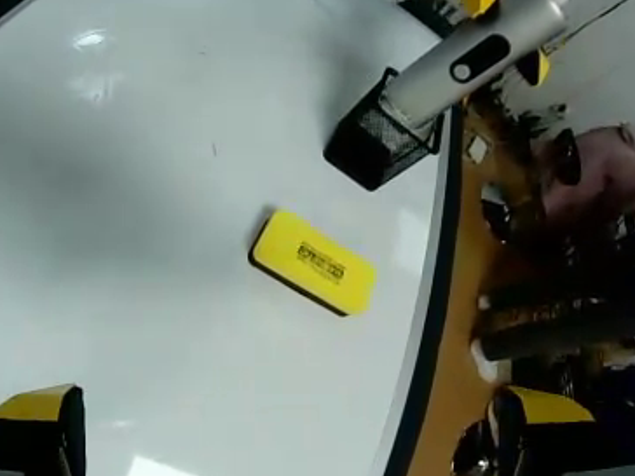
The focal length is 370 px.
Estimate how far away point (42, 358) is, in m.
0.213
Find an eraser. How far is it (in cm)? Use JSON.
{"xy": [313, 262], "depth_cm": 30.6}
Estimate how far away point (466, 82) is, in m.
0.256
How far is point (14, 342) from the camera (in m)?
0.206
